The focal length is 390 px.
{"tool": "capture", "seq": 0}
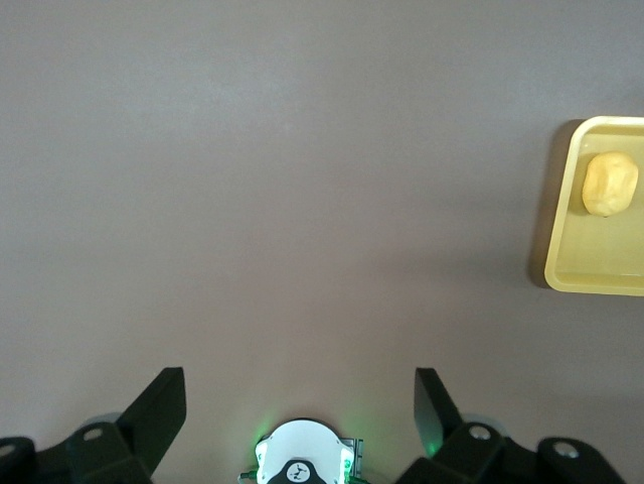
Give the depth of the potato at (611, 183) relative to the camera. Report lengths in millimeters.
From the look of it, the potato at (611, 183) is 548 millimeters from the camera.
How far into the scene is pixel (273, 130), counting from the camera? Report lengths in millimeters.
The camera sees pixel (273, 130) at a depth of 597 millimeters.
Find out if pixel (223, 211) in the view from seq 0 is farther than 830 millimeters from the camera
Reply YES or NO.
NO
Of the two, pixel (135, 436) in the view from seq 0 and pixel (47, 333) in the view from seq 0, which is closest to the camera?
The nearer to the camera, of pixel (135, 436) in the view from seq 0 and pixel (47, 333) in the view from seq 0, is pixel (135, 436) in the view from seq 0.
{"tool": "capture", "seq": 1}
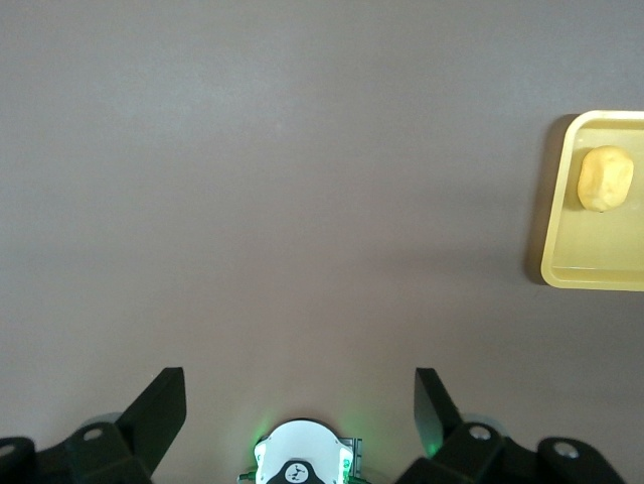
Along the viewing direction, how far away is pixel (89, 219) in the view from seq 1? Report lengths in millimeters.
The camera sees pixel (89, 219) in the view from seq 1 at a depth of 650 millimeters.
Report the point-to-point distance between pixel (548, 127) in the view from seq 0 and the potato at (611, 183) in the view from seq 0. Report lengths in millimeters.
Measured in 3D, the distance from pixel (548, 127) in the view from seq 0 to the potato at (611, 183) in the view from seq 0 is 117 millimeters.
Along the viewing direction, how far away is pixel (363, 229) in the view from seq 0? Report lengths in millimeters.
From the look of it, pixel (363, 229) in the view from seq 0 is 625 millimeters from the camera.
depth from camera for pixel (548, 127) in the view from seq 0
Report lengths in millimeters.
Seen from the camera, pixel (548, 127) in the view from seq 0 lies at a depth of 569 millimeters.
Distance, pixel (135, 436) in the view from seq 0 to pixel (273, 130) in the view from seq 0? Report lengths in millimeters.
A straight line from pixel (135, 436) in the view from seq 0 to pixel (273, 130) in the view from seq 0 would be 536 millimeters long.
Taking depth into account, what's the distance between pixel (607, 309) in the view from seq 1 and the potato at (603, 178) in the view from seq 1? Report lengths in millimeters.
Taking depth into account, pixel (607, 309) in the view from seq 1 and the potato at (603, 178) in the view from seq 1 are 225 millimeters apart.
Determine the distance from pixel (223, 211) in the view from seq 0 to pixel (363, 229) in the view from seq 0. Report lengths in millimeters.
The vector from pixel (223, 211) in the view from seq 0 to pixel (363, 229) in the view from seq 0 has a length of 230 millimeters.
